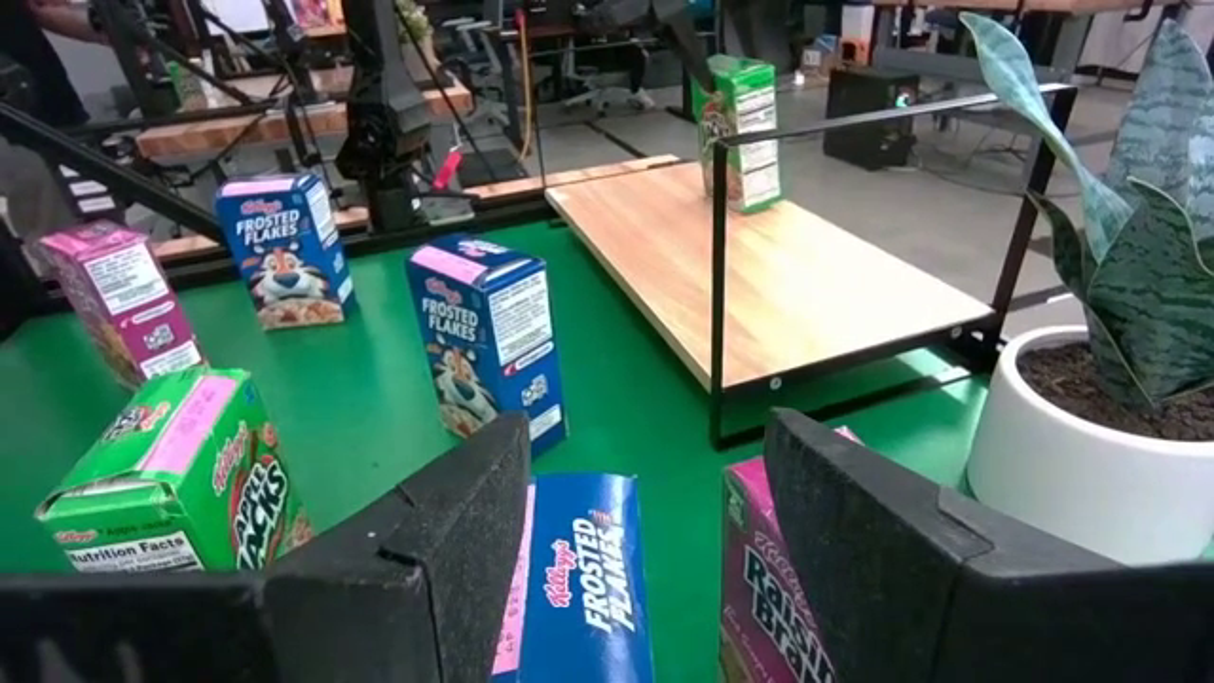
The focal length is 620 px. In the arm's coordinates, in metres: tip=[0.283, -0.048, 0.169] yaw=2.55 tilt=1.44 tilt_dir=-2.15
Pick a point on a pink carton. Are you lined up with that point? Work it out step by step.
Pink carton: at (782, 611)
Going straight down, the gripper lands: below the picture
Gap right in the picture ~ 0.032 m
Gap up in the picture ~ 0.026 m
Picture right, in the arm's axes = (cos(yaw), sin(yaw)) = (cos(2.55), sin(2.55)) = (-0.830, 0.558)
Picture up, in the arm's axes = (-sin(yaw), cos(yaw)) = (-0.558, -0.830)
Move = gap right * picture right + gap up * picture up = 0.032 * (-0.830, 0.558) + 0.026 * (-0.558, -0.830) = (-0.041, -0.004) m
New position = tip + move = (0.283, -0.048) + (-0.041, -0.004) = (0.242, -0.052) m
Length of the move = sqrt((-0.041)**2 + (-0.004)**2) = 0.041 m
Lined up (within 0.02 m)? 0.041 >= 0.02, so no
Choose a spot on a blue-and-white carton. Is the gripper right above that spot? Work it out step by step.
Blue-and-white carton: at (575, 589)
Going straight down, the gripper lands: below the picture
Gap right in the picture ~ -0.021 m
Gap up in the picture ~ 0.011 m
Picture right, in the arm's axes = (cos(yaw), sin(yaw)) = (cos(2.55), sin(2.55)) = (-0.830, 0.558)
Picture up, in the arm's axes = (-sin(yaw), cos(yaw)) = (-0.558, -0.830)
Move = gap right * picture right + gap up * picture up = -0.021 * (-0.830, 0.558) + 0.011 * (-0.558, -0.830) = (0.011, -0.021) m
New position = tip + move = (0.283, -0.048) + (0.011, -0.021) = (0.294, -0.069) m
Length of the move = sqrt(0.011**2 + (-0.021)**2) = 0.024 m
Lined up (within 0.02 m)? 0.024 >= 0.02, so no
